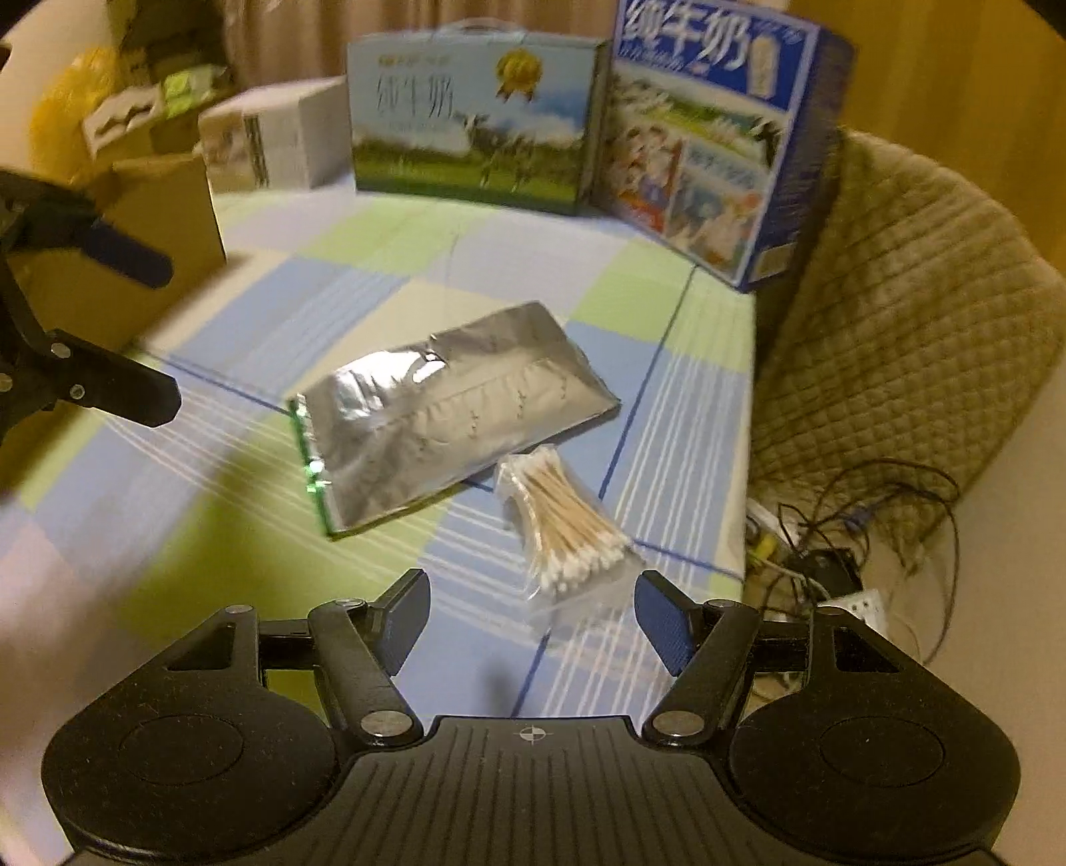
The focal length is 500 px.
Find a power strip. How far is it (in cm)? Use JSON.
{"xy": [867, 603], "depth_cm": 49.0}
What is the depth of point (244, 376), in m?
0.315
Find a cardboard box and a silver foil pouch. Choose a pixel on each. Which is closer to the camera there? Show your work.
Cardboard box: pixel (727, 97), depth ≈ 32.7 cm
Silver foil pouch: pixel (398, 425), depth ≈ 24.8 cm
Comparison: 24.8 < 32.7
Closer: silver foil pouch
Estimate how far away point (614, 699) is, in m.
0.205
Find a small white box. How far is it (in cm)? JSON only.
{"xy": [275, 136], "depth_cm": 46.1}
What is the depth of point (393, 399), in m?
0.248
